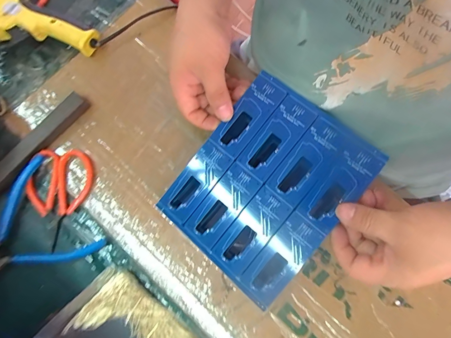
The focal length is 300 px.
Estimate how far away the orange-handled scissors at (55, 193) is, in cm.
35.4
